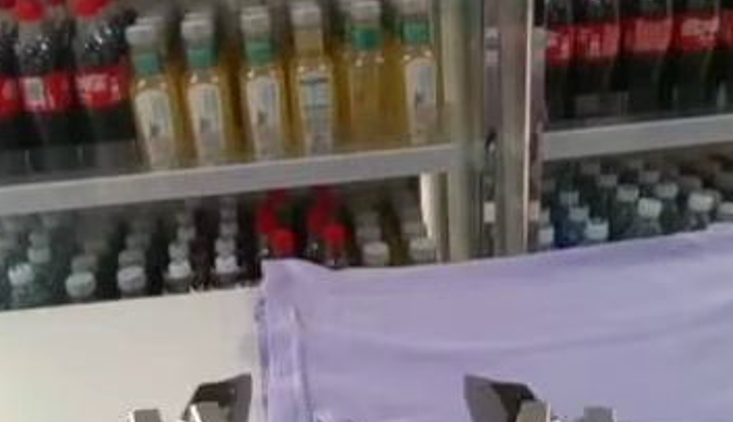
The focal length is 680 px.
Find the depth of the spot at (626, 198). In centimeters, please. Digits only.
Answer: 109.7
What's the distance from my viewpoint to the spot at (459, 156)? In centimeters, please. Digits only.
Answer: 94.8
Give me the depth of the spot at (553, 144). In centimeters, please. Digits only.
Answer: 96.7
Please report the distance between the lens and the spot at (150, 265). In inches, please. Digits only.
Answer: 40.7
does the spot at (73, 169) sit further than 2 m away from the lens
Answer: Nope
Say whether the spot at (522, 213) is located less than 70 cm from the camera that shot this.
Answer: Nope
